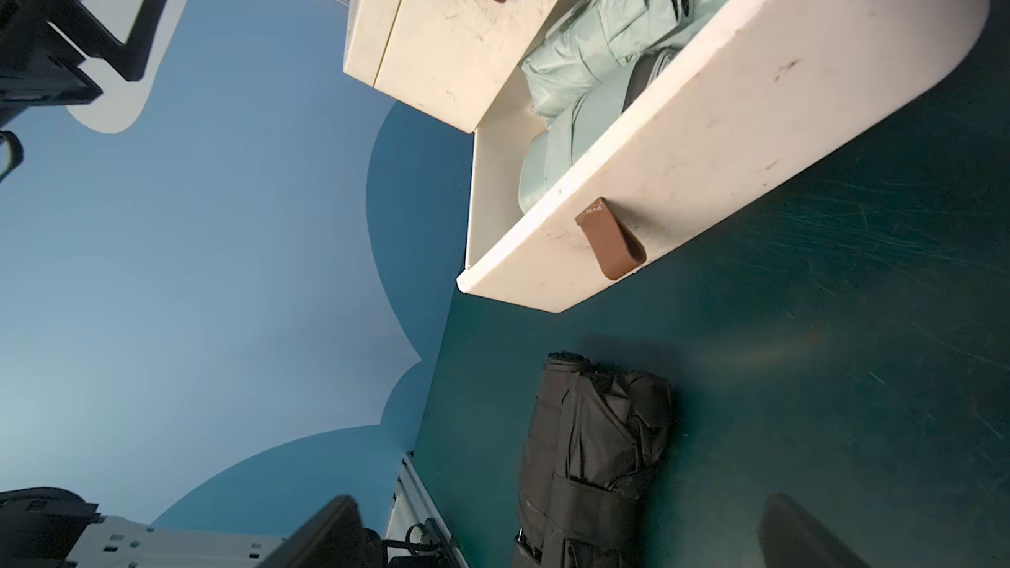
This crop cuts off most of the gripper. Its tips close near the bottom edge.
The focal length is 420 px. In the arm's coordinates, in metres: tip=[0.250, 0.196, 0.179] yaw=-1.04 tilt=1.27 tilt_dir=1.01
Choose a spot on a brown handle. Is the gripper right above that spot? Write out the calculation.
Brown handle: pixel (618, 250)
Spot straight below the gripper: (890, 550)
Error right in the image ≈ -0.022 m
Error up in the image ≈ 0.110 m
Image right, in the arm's axes = (cos(yaw), sin(yaw)) = (cos(-1.04), sin(-1.04)) = (0.506, -0.862)
Image up, in the arm's axes = (-sin(yaw), cos(yaw)) = (0.862, 0.506)
Move = error right · image right + error up · image up = -0.022 · (0.506, -0.862) + 0.110 · (0.862, 0.506) = (0.084, 0.075) m
Goal = tip + move = (0.250, 0.196) + (0.084, 0.075) = (0.334, 0.271) m
Length of the move = √(0.084² + 0.075²) = 0.113 m
Lined up (within 0.02 m)? 0.113 ≥ 0.02, so no
